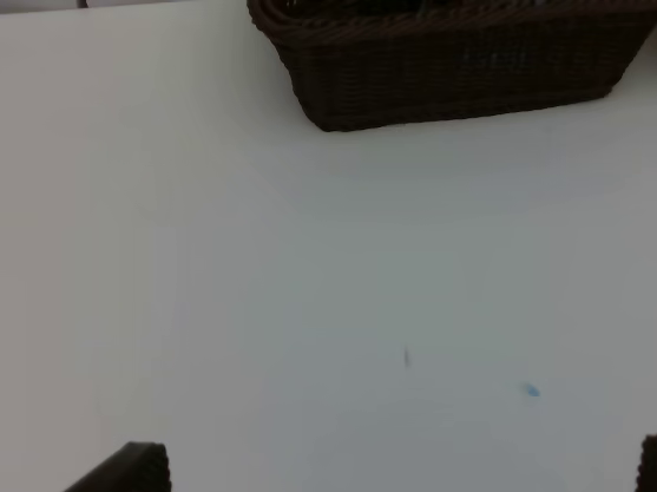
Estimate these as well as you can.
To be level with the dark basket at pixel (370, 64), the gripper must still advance four hundred eleven millimetres.
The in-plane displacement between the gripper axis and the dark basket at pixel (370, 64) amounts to ten millimetres left and twenty-four millimetres up.
